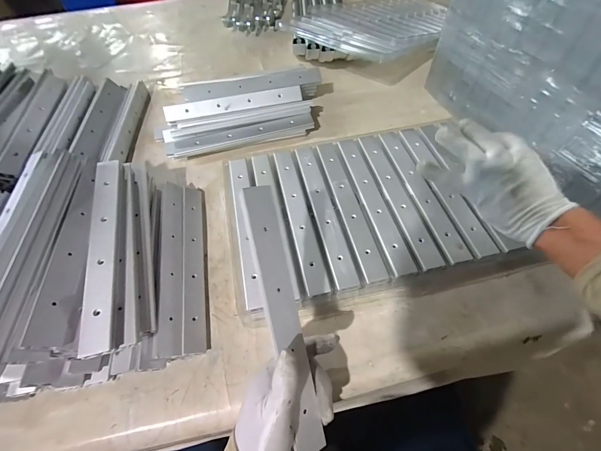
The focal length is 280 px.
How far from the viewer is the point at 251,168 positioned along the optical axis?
46.7 centimetres

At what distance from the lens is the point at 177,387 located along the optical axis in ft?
1.09

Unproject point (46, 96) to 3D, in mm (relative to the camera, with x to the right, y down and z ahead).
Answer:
(-447, -227, 496)

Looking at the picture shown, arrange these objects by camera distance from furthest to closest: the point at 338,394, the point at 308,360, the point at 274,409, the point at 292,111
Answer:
the point at 292,111
the point at 338,394
the point at 308,360
the point at 274,409

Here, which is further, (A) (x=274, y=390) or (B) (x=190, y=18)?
(B) (x=190, y=18)

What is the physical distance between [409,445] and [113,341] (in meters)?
0.43

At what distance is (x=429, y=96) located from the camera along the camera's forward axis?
596 mm

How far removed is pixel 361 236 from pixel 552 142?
314mm

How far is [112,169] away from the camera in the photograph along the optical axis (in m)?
0.39

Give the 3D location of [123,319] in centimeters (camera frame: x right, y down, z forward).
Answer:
(-18.9, 10.0, 30.0)

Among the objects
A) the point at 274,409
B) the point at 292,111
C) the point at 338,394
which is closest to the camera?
the point at 274,409

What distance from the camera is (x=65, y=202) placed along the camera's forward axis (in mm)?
337

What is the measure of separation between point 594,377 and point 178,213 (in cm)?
133.9

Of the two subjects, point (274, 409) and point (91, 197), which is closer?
point (274, 409)

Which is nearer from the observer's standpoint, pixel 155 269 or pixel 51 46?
pixel 155 269

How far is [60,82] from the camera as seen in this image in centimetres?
52.3

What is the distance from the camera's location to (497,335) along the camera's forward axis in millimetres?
348

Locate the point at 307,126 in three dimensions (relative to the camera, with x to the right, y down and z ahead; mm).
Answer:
(13, -186, 527)

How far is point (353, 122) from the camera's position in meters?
0.57

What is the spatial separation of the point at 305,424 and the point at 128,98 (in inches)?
25.22

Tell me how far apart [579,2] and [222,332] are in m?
0.59

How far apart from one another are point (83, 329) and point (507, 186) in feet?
1.62

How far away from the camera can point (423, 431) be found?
427 mm
